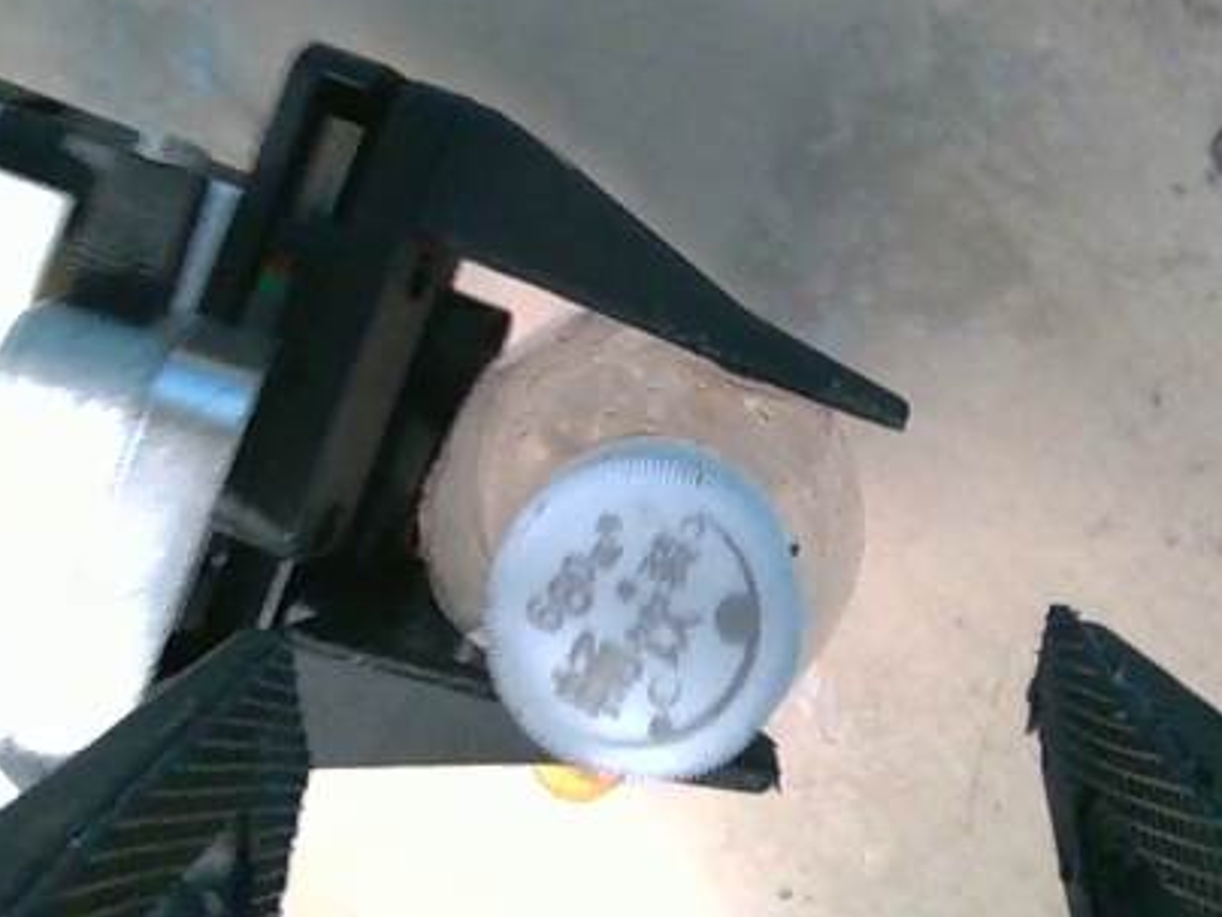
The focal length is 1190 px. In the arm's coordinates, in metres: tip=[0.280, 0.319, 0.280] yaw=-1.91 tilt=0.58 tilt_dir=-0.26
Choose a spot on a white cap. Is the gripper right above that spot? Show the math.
White cap: at (642, 603)
Spot straight below the gripper: (672, 661)
Offset right in the picture: about -0.002 m
Offset up in the picture: about 0.005 m
Picture right, in the arm's axes = (cos(yaw), sin(yaw)) = (cos(-1.91), sin(-1.91)) = (-0.333, -0.943)
Picture up, in the arm's axes = (-sin(yaw), cos(yaw)) = (0.943, -0.333)
Move = offset right * picture right + offset up * picture up = -0.002 * (-0.333, -0.943) + 0.005 * (0.943, -0.333) = (0.005, 0.000) m
New position = tip + move = (0.280, 0.319) + (0.005, 0.000) = (0.285, 0.319) m
Length of the move = sqrt(0.005^2 + 0.000^2) = 0.005 m
Lined up (within 0.02 m)? 0.005 < 0.02, so yes
